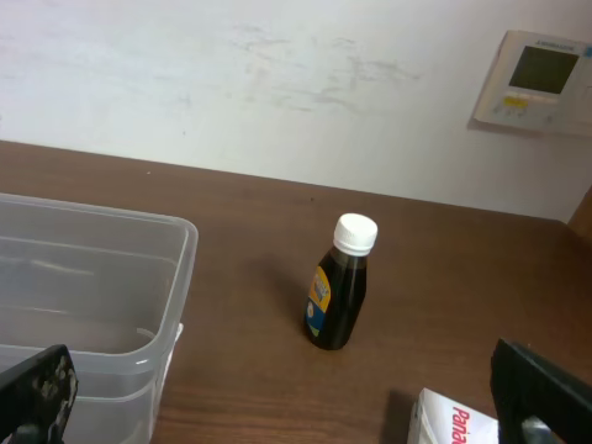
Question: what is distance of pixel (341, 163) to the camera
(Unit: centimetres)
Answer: 64.7 centimetres.

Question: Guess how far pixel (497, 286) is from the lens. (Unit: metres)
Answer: 0.498 metres.

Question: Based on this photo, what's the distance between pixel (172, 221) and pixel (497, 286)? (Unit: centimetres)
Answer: 40.6 centimetres.

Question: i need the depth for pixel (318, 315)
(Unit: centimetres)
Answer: 32.9 centimetres.

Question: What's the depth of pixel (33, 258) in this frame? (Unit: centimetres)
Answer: 27.6 centimetres.

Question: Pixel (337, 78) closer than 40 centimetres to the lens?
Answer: No.

